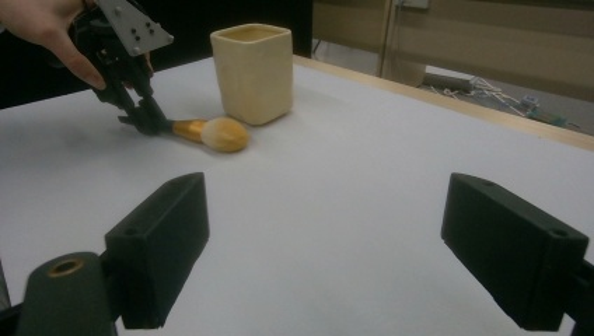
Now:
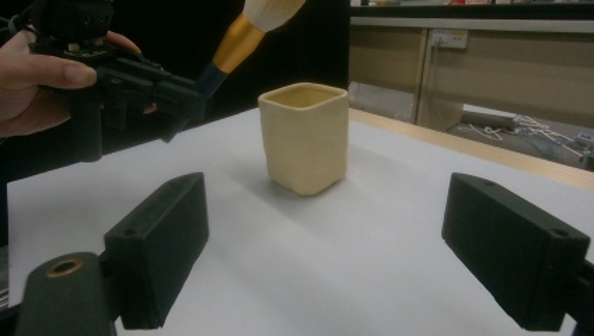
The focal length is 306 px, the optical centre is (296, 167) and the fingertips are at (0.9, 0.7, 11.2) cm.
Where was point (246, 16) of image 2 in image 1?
out of view
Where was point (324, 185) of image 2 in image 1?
[271, 117]
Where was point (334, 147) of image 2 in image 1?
[279, 81]
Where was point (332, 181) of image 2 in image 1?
[279, 113]
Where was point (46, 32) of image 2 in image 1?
out of view
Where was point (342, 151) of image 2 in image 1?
[288, 86]
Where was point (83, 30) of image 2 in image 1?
out of view
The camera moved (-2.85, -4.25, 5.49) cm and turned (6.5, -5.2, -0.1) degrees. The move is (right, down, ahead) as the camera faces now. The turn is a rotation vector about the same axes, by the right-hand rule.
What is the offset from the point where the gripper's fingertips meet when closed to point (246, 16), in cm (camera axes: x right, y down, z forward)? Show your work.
Same point in image 1: out of view, so can't triangulate
Depth by eye ≈ 21.7 cm
Right of the camera = (x - centre x) * depth / focal length = (246 - 296) * 21.7 / 306 = -3.5 cm
Down from the camera = (y - centre y) * depth / focal length = (16 - 167) * 21.7 / 306 = -10.7 cm
From the fingertips = (right, down, depth) - fingertips = (-3.5, -10.7, 21.7) - (0.9, 0.7, 11.2) = (-4.4, -11.4, 10.5) cm
Is that point where the fingertips would close? no
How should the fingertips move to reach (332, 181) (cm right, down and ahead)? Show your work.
Same point in image 1: (279, 113)
Lens distortion: small
Without the rotation = (279, 113) rotated by (-6.5, 5.2, 0.1) degrees = (307, 148)
Disparity in y = 148 - 181 = -33 px
Pixels from centre = 148 - 167 = -19 px
Depth = (focal length * move down - pixels from centre * move ahead) / disparity = (306 * (-4.25) - (-19) * 5.49) / (-33) = (-1300.5 - (-104.31)) / (-33) = -1196.19 / (-33) = 36.2 cm
Right of the camera = (x - centre x) * depth / focal length = (332 - 296) * 36.2 / 306 = 4.3 cm
Down from the camera = (y - centre y) * depth / focal length = (181 - 167) * 36.2 / 306 = 1.7 cm
From the fingertips = (right, down, depth) - fingertips = (4.3, 1.7, 36.2) - (0.9, 0.7, 11.2) = (3.4, 1.0, 25.0) cm
Is that point where the fingertips would close? no
